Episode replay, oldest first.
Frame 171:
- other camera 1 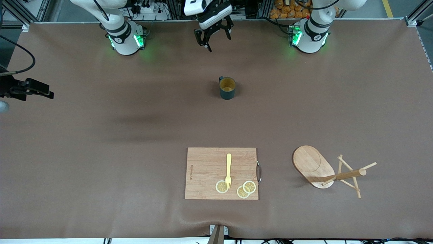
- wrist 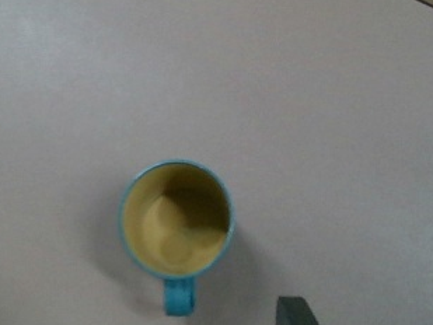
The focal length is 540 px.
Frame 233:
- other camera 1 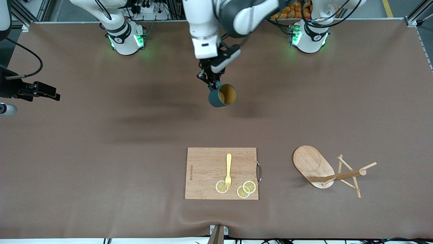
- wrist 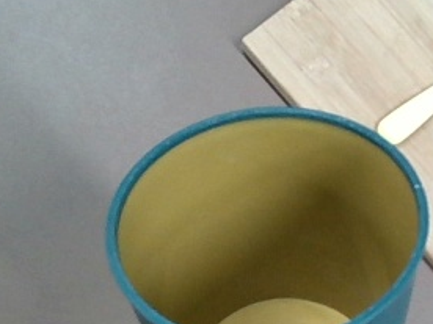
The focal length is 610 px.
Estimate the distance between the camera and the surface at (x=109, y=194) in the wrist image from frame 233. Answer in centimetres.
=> 47.3 cm
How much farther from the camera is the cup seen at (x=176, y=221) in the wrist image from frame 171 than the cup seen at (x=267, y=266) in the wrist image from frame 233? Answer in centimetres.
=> 25.0 cm
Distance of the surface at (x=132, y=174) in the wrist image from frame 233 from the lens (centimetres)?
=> 16.1 cm
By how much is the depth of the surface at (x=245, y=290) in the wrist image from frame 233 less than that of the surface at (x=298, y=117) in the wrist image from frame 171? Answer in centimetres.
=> 28.4 cm
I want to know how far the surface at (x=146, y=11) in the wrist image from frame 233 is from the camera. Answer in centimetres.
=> 50.9 cm
